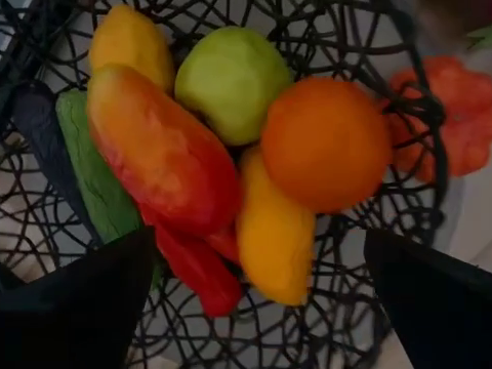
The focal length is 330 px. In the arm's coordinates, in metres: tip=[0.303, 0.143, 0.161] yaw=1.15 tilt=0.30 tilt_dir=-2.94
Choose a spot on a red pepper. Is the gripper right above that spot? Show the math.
Red pepper: pixel (199, 269)
Spot straight below the gripper: (282, 201)
Gap right in the picture ≈ -0.059 m
Gap up in the picture ≈ -0.053 m
Picture right, in the arm's axes = (cos(yaw), sin(yaw)) = (cos(1.15), sin(1.15)) = (0.408, 0.913)
Picture up, in the arm's axes = (-sin(yaw), cos(yaw)) = (-0.913, 0.408)
Move = gap right · picture right + gap up · picture up = -0.059 · (0.408, 0.913) + (-0.053) · (-0.913, 0.408) = (0.024, -0.075) m
New position = tip + move = (0.303, 0.143) + (0.024, -0.075) = (0.327, 0.068) m
Length of the move = √(0.024² + (-0.075)²) = 0.079 m
Lined up (within 0.02 m)? 0.079 ≥ 0.02, so no
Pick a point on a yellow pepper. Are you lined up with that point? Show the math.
Yellow pepper: pixel (273, 238)
Spot straight below the gripper: (282, 201)
Gap right in the picture ≈ -0.006 m
Gap up in the picture ≈ -0.024 m
Picture right, in the arm's axes = (cos(yaw), sin(yaw)) = (cos(1.15), sin(1.15)) = (0.408, 0.913)
Picture up, in the arm's axes = (-sin(yaw), cos(yaw)) = (-0.913, 0.408)
Move = gap right · picture right + gap up · picture up = -0.006 · (0.408, 0.913) + (-0.024) · (-0.913, 0.408) = (0.019, -0.015) m
New position = tip + move = (0.303, 0.143) + (0.019, -0.015) = (0.322, 0.128) m
Length of the move = √(0.019² + (-0.015)²) = 0.024 m
Lined up (within 0.02 m)? 0.024 ≥ 0.02, so no
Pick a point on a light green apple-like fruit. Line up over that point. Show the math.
Light green apple-like fruit: pixel (234, 83)
Spot straight below the gripper: (282, 201)
Gap right in the picture ≈ -0.028 m
Gap up in the picture ≈ 0.071 m
Picture right, in the arm's axes = (cos(yaw), sin(yaw)) = (cos(1.15), sin(1.15)) = (0.408, 0.913)
Picture up, in the arm's axes = (-sin(yaw), cos(yaw)) = (-0.913, 0.408)
Move = gap right · picture right + gap up · picture up = -0.028 · (0.408, 0.913) + 0.071 · (-0.913, 0.408) = (-0.076, 0.003) m
New position = tip + move = (0.303, 0.143) + (-0.076, 0.003) = (0.227, 0.146) m
Length of the move = √((-0.076)² + 0.003²) = 0.076 m
Already lined up (within 0.02 m)? 0.076 ≥ 0.02, so no
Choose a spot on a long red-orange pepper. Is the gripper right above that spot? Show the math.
Long red-orange pepper: pixel (163, 154)
Spot straight below the gripper: (282, 201)
Gap right in the picture ≈ -0.066 m
Gap up in the picture ≈ 0.030 m
Picture right, in the arm's axes = (cos(yaw), sin(yaw)) = (cos(1.15), sin(1.15)) = (0.408, 0.913)
Picture up, in the arm's axes = (-sin(yaw), cos(yaw)) = (-0.913, 0.408)
Move = gap right · picture right + gap up · picture up = -0.066 · (0.408, 0.913) + 0.030 · (-0.913, 0.408) = (-0.054, -0.048) m
New position = tip + move = (0.303, 0.143) + (-0.054, -0.048) = (0.249, 0.095) m
Length of the move = √((-0.054)² + (-0.048)²) = 0.072 m
Lined up (within 0.02 m)? 0.072 ≥ 0.02, so no
